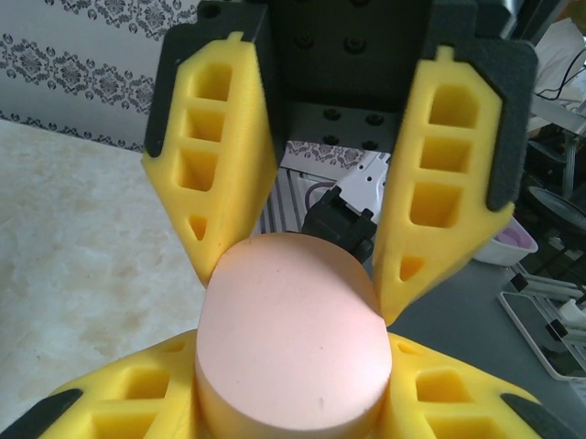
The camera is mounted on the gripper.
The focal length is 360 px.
**Question:** Given 10 centimetres, is the surface at 233,304 nearer the camera than that?
A) Yes B) No
**Answer:** A)

**Question:** Let me know the depth of the surface at 451,319.
A) 5.9 centimetres B) 26.9 centimetres C) 57.7 centimetres D) 12.6 centimetres
**Answer:** C)

**Question:** Tell me the distance between the surface at 545,214 and the surface at 233,304.
A) 300.6 centimetres B) 186.3 centimetres
**Answer:** B)

**Question:** How far away from the viewer does the surface at 516,337 sit?
A) 84.5 centimetres B) 119.2 centimetres C) 60.0 centimetres
**Answer:** C)

**Question:** Estimate depth: the surface at 16,32.
A) 55.6 centimetres B) 28.6 centimetres
**Answer:** A)

**Question:** Which lies at the greater depth: the surface at 228,356 or the surface at 565,211?
A) the surface at 565,211 B) the surface at 228,356
**Answer:** A)

